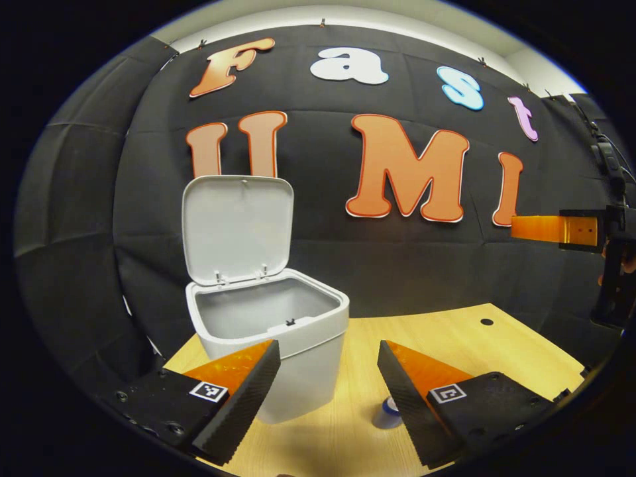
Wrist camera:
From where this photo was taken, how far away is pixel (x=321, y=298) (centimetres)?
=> It's about 35.9cm away.
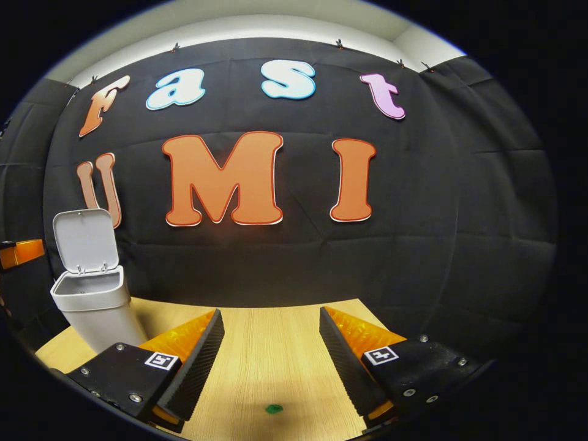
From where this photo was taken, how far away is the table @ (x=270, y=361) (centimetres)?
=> It's about 37.1cm away.
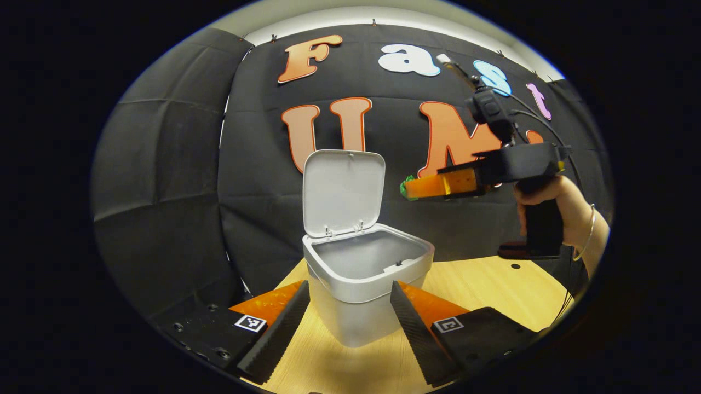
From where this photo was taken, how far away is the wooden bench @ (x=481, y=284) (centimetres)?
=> It's about 47.1cm away.
